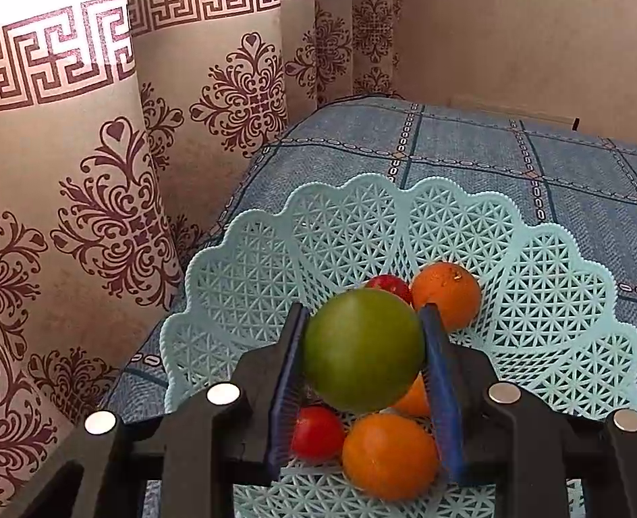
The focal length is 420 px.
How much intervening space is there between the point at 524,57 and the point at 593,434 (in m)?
1.251

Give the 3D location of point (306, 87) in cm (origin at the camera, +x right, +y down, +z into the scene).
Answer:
(-1.9, -23.4, 53.8)

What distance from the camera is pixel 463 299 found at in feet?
0.700

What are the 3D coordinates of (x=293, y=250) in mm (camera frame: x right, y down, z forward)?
(-15, -5, 243)

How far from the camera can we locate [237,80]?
0.390 meters

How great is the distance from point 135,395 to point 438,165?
307 mm

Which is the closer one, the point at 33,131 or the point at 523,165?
the point at 33,131

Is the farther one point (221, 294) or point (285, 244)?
point (285, 244)

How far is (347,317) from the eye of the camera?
10.5 cm

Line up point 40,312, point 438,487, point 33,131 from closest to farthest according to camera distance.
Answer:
point 438,487 → point 33,131 → point 40,312

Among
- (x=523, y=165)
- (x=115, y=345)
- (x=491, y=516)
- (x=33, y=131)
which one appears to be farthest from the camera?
(x=523, y=165)

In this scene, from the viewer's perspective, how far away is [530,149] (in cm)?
39.1

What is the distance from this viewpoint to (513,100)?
110.5 centimetres

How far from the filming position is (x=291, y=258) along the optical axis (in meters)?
0.242

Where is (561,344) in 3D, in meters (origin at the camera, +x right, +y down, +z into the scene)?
(0.127, 0.049, 0.192)

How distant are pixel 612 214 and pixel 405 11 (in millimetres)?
994

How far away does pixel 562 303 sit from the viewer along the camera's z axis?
20.1cm

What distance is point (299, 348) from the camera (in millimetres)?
106

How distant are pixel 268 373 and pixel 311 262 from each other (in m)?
0.158

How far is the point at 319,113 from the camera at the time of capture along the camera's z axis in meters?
0.465

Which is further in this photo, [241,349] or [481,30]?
[481,30]

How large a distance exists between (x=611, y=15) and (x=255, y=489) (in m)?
1.343

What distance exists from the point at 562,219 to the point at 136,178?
31.7 cm
